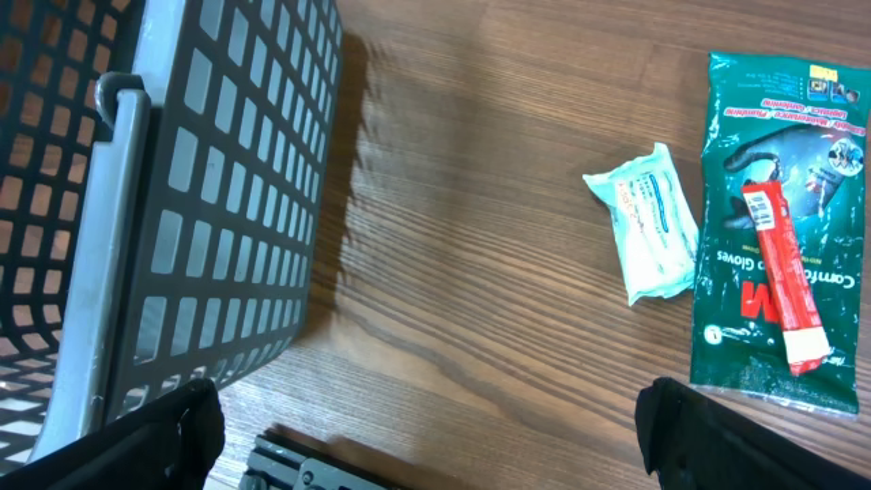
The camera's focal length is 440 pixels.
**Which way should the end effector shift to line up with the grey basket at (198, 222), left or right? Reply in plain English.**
Hmm, left.

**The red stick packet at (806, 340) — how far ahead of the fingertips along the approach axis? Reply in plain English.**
The red stick packet at (806, 340): 8.1 inches.

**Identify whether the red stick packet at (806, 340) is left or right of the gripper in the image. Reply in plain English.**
Easy: right.

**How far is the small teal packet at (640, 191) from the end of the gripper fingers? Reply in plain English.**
Something like 12.8 inches.

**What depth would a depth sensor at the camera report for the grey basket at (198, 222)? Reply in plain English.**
Its depth is about 8.0 inches.

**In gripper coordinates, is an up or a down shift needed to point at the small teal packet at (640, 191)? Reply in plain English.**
You'd move down.

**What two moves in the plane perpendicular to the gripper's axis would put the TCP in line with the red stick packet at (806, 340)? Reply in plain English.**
Move 11.5 inches right and 5.8 inches down.

